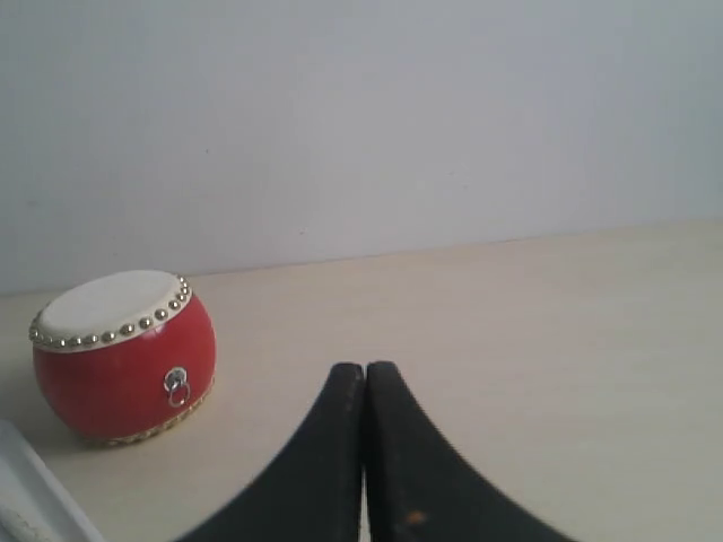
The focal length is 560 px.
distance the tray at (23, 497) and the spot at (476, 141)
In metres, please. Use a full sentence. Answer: A straight line from the tray at (23, 497) to the spot at (476, 141) would be 0.547 metres long.
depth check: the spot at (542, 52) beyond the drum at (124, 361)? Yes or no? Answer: yes
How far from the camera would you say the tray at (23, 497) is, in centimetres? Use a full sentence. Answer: From where the picture was taken, the tray at (23, 497) is about 39.2 centimetres away.
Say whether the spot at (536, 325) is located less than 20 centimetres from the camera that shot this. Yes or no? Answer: no
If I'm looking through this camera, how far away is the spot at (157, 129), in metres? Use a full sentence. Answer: Along the camera's viewing axis, the spot at (157, 129) is 0.661 metres out.
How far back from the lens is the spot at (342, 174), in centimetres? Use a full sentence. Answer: The camera sees the spot at (342, 174) at a depth of 67.9 centimetres.
